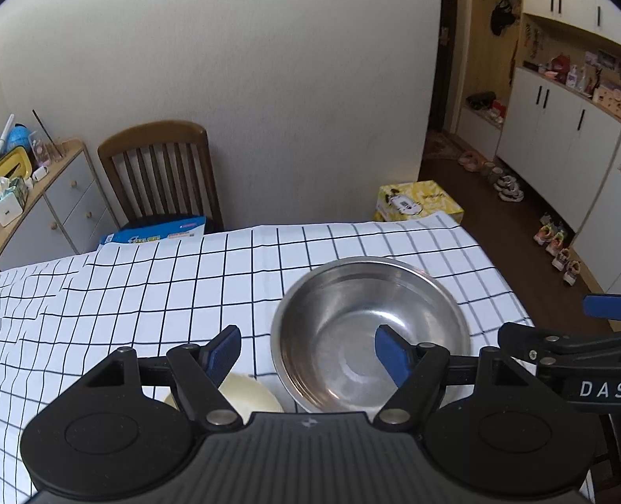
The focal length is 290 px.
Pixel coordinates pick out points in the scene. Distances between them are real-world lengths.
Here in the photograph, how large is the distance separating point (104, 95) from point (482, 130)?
102.95 inches

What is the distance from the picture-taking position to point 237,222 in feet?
3.885

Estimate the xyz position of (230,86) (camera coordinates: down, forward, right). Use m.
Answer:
(-0.525, 0.806, -0.251)

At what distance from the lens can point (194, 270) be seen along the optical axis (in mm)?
385

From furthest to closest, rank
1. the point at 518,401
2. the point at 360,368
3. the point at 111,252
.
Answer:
the point at 111,252 → the point at 360,368 → the point at 518,401

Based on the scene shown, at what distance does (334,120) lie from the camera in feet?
3.104

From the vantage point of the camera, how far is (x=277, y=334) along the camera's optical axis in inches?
10.16

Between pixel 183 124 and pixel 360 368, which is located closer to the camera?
pixel 360 368

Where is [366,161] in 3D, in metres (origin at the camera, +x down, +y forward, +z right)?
(-0.347, 1.081, 0.214)

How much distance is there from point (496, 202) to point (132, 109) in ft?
7.157

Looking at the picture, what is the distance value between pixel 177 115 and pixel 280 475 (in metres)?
1.029

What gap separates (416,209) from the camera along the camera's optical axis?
1.033 metres

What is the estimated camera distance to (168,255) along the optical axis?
406 millimetres

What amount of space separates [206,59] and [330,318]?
0.853 metres

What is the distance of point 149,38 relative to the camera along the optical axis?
0.623 metres

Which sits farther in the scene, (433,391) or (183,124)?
(183,124)

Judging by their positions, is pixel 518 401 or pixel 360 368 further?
pixel 360 368

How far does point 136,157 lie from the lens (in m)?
0.882

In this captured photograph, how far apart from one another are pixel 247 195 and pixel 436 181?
4.747 ft

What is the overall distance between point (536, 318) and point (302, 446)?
1.559m

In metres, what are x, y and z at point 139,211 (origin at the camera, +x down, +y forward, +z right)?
(-0.165, 1.012, -0.669)

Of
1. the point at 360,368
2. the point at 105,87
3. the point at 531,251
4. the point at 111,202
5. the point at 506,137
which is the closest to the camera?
the point at 360,368

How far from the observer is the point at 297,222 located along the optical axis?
4.050 ft
